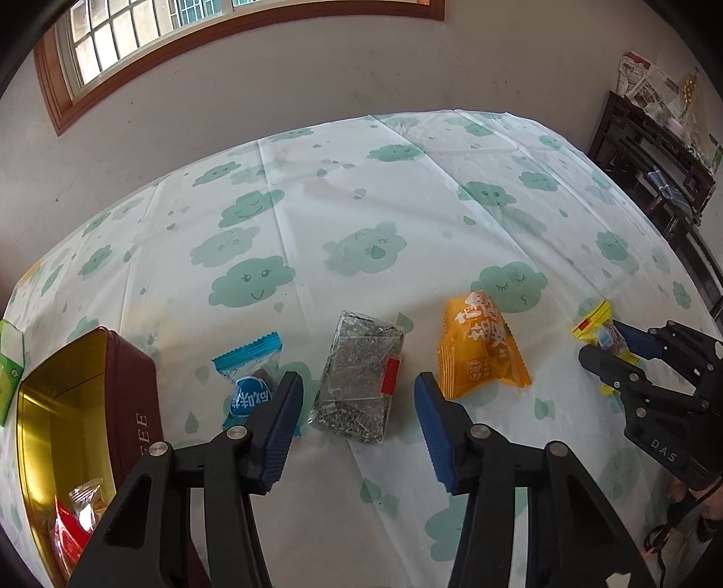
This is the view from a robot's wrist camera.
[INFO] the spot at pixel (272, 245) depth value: 21.4 cm.
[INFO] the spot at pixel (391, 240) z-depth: 21.1 cm.
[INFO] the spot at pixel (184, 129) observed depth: 69.0 cm.
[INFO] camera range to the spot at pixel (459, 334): 13.2 cm.
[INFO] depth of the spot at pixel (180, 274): 20.4 cm.
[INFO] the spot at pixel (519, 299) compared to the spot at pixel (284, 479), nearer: The spot at pixel (284, 479).
